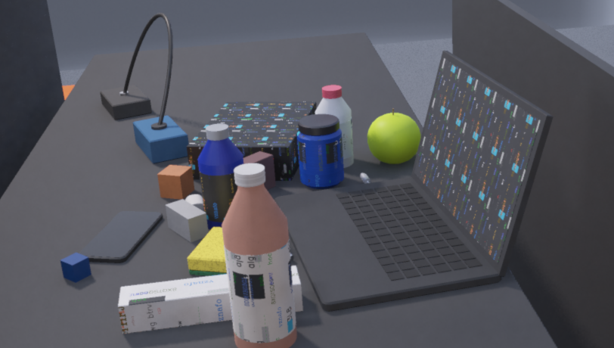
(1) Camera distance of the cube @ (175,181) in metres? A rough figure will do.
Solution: The cube @ (175,181) sits about 1.27 m away.
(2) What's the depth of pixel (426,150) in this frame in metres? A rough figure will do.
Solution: That's 1.22 m.
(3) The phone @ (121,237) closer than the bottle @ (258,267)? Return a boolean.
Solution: false
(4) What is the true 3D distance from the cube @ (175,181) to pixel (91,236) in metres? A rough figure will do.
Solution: About 0.16 m apart.
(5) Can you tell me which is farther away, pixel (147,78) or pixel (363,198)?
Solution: Pixel (147,78) is further away.
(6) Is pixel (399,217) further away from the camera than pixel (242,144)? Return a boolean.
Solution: false
